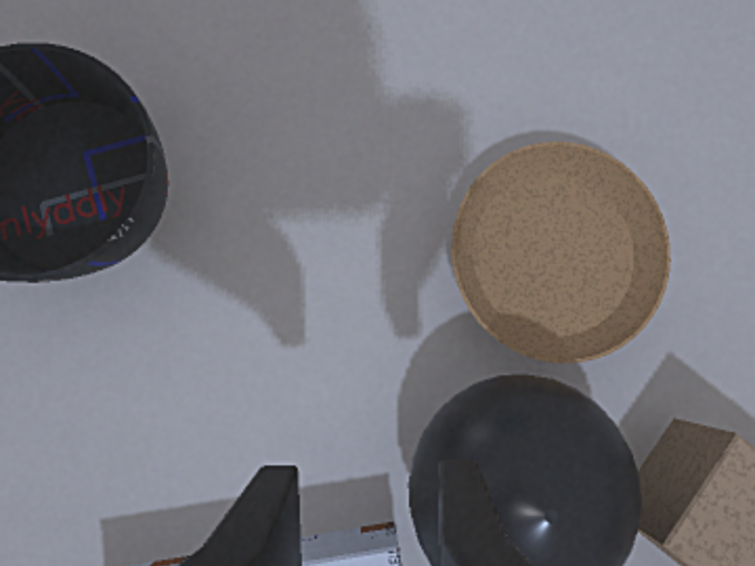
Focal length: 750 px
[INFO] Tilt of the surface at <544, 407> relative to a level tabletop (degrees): 51
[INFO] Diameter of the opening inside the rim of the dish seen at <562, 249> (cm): 6.1
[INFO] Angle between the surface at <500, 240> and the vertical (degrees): 90
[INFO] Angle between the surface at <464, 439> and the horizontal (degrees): 53
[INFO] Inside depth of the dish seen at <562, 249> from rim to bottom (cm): 0.9
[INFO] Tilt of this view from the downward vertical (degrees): 5
